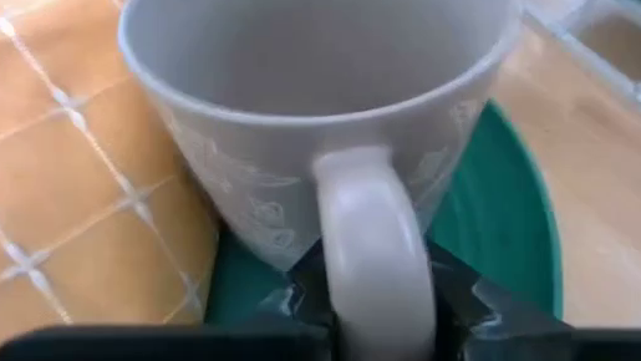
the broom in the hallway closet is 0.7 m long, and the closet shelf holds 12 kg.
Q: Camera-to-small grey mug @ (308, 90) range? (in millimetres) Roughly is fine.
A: 167
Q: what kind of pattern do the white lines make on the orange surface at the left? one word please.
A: grid
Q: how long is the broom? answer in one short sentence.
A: the broom is 0.7 m long.
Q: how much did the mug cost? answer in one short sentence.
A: i can't tell the mug's price from the photo.
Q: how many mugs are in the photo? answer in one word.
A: one
